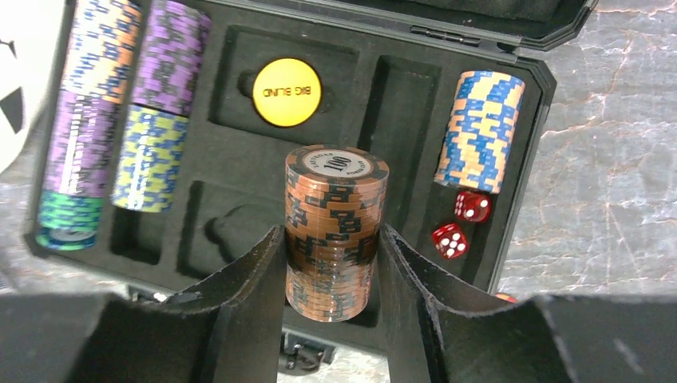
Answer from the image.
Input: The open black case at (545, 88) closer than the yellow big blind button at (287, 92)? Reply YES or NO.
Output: YES.
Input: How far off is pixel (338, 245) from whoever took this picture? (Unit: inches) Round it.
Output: 5
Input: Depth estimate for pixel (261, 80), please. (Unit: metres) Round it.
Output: 0.24
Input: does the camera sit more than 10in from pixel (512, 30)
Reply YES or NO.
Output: NO.
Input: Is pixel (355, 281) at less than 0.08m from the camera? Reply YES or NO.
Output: NO.
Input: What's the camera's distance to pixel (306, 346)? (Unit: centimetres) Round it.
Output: 24
